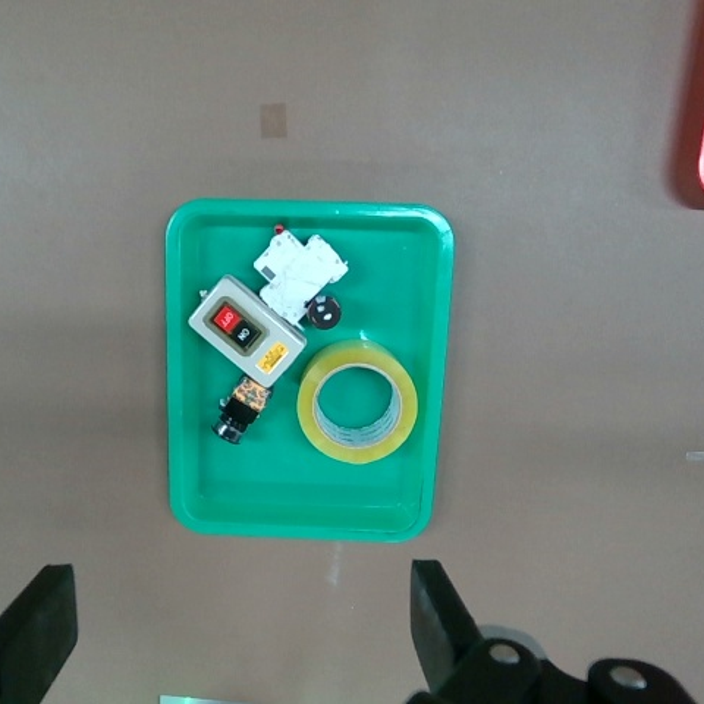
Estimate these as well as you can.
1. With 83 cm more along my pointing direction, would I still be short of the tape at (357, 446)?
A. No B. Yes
A
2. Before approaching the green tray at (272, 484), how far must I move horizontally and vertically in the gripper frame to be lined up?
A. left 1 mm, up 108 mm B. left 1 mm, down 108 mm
B
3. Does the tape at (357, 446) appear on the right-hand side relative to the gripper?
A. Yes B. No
A
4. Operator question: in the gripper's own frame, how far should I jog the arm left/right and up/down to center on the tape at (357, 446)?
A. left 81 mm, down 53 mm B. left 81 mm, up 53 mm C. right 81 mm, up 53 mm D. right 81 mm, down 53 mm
D
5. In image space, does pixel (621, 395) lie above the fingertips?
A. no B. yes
B
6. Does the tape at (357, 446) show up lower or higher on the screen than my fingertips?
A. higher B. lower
A
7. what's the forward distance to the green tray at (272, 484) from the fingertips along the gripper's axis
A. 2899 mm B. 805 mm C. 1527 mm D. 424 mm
D
